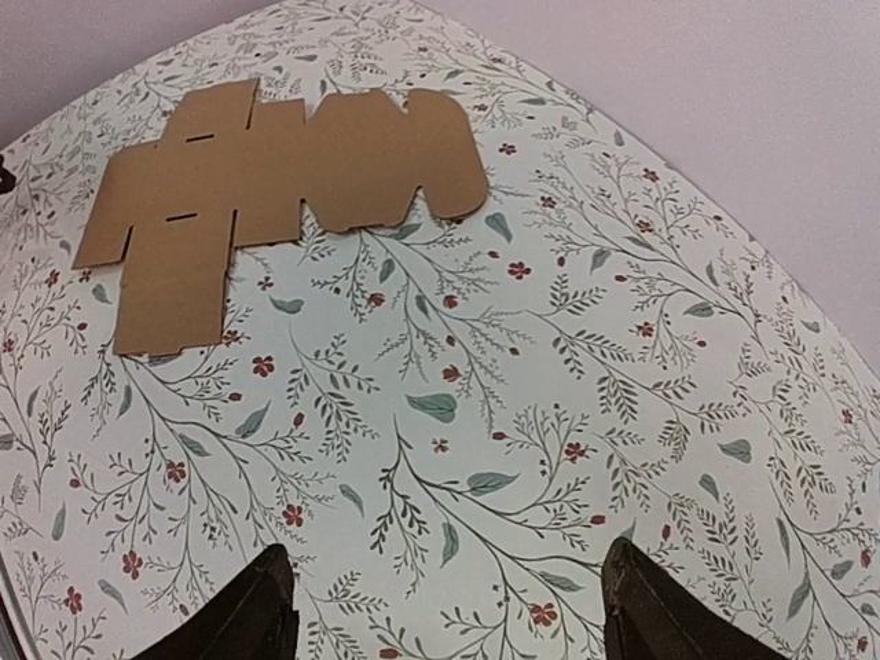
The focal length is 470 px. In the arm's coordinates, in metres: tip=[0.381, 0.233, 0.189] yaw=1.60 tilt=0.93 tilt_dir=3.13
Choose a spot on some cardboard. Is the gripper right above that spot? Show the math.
Cardboard: pixel (227, 178)
Where the gripper would land: (432, 565)
Gap right in the picture ≈ -0.184 m
Gap up in the picture ≈ 0.306 m
Picture right, in the arm's axes = (cos(yaw), sin(yaw)) = (cos(1.60), sin(1.60)) = (-0.029, 1.000)
Picture up, in the arm's axes = (-sin(yaw), cos(yaw)) = (-1.000, -0.029)
Move = gap right * picture right + gap up * picture up = -0.184 * (-0.029, 1.000) + 0.306 * (-1.000, -0.029) = (-0.301, -0.193) m
Goal = tip + move = (0.381, 0.233) + (-0.301, -0.193) = (0.080, 0.040) m
Length of the move = sqrt((-0.301)^2 + (-0.193)^2) = 0.358 m
Lined up (within 0.02 m)? 0.358 >= 0.02, so no
